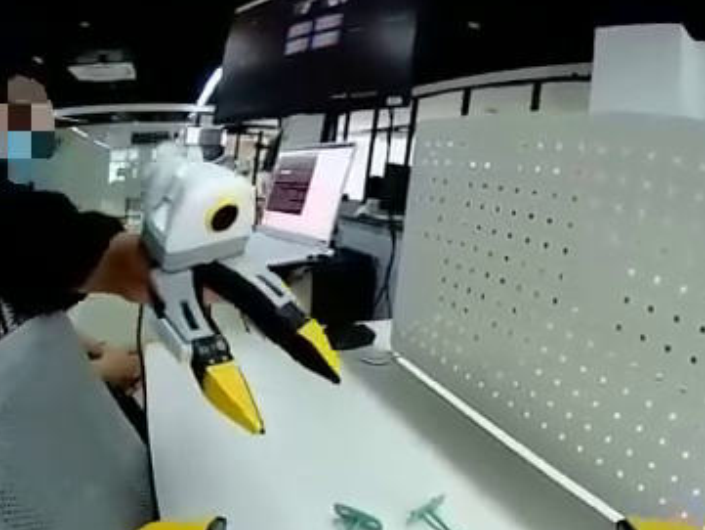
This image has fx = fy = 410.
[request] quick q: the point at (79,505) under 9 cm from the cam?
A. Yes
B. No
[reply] B
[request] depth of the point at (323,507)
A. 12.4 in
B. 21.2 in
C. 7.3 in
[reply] A
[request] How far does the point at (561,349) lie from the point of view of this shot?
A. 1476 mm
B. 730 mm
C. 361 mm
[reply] C
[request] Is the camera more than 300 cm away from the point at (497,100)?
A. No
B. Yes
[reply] B
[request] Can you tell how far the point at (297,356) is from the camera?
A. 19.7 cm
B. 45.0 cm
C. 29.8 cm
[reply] C
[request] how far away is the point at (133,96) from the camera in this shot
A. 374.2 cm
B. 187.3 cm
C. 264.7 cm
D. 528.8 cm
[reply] D
